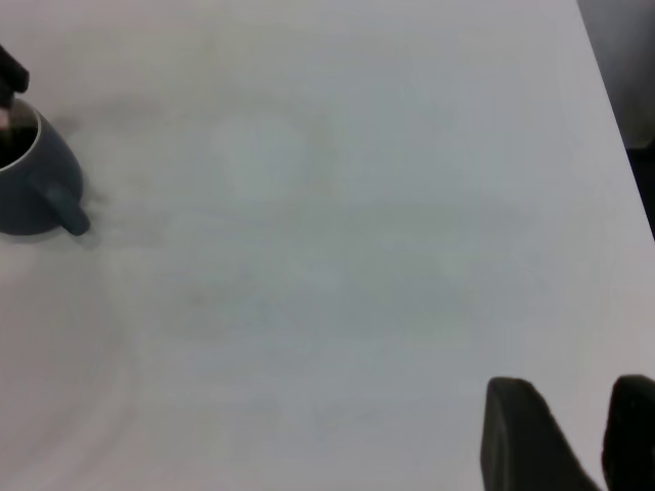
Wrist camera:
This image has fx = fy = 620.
Let me check the distance from the grey cup @ x=30, y=184 to pixel x=38, y=257.
(A) 3.0 inches
(B) 9.3 inches
(C) 5.3 inches

A

pixel x=35, y=426 or pixel x=350, y=68 nearer to camera
(A) pixel x=350, y=68
(B) pixel x=35, y=426

B

How far off is the grey cup @ x=30, y=184 from whoever took this picture?
(A) 38.3 inches
(B) 19.4 inches
(C) 27.3 inches

B

How far off is pixel x=186, y=425 from whoever took this picture?
(A) 31.5 inches
(B) 18.7 inches

B

Find the real distance, not the image one, between pixel x=350, y=68 and pixel x=91, y=434.
(A) 9.2 inches
(B) 2.6 inches
(C) 17.3 inches
(D) 4.9 inches

C

